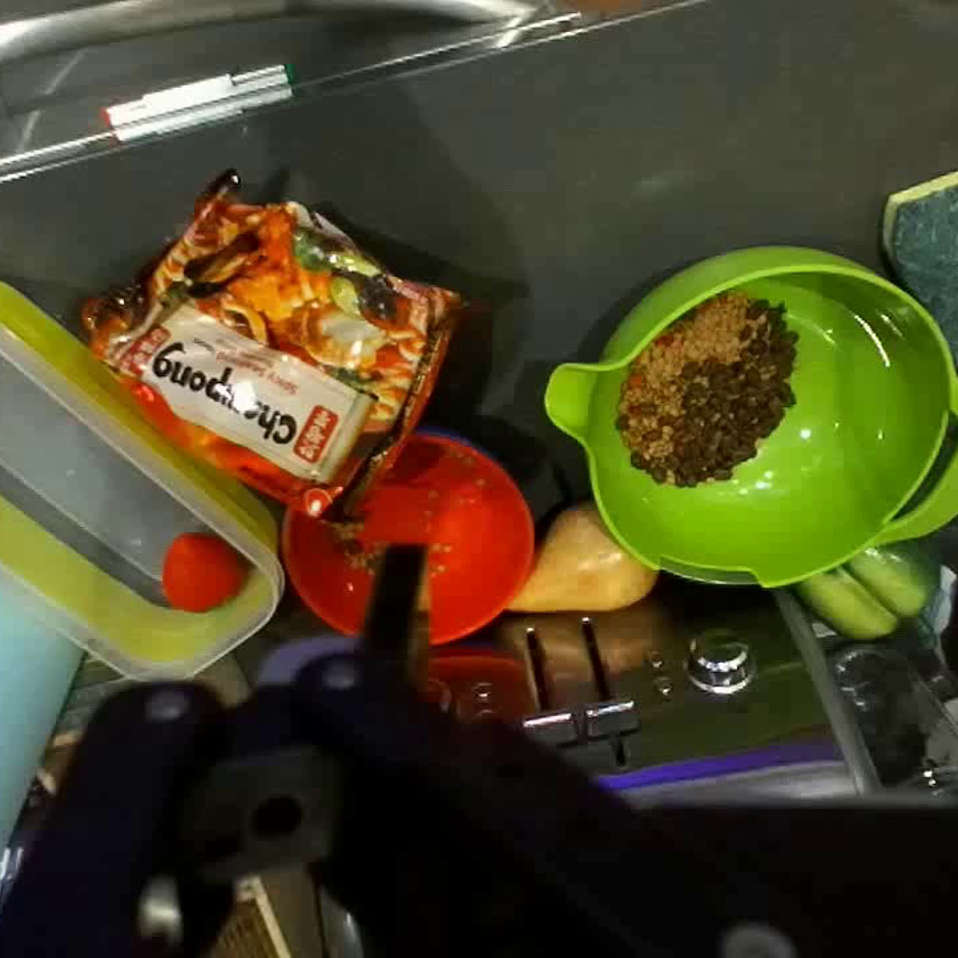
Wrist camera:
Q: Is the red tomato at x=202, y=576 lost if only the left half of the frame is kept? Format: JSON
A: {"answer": "no"}
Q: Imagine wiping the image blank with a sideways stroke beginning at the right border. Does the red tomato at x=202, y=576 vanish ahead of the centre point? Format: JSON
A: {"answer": "no"}
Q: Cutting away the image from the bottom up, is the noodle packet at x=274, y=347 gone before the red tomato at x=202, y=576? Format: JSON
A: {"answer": "no"}
